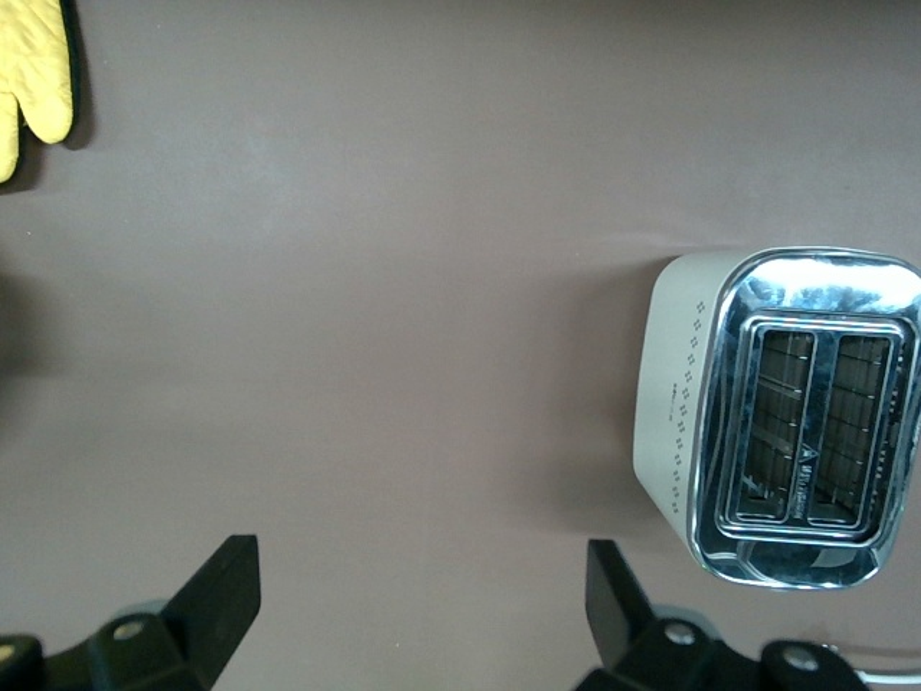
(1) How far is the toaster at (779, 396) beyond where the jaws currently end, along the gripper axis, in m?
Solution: 0.254 m more.
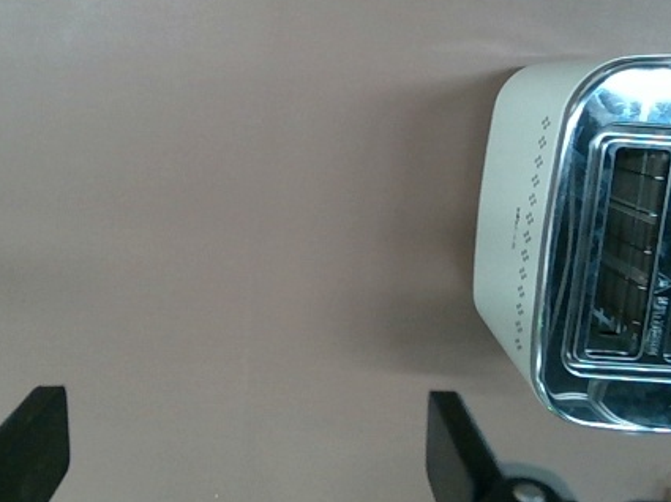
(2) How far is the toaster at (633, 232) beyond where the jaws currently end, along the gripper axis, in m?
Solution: 0.243 m more.
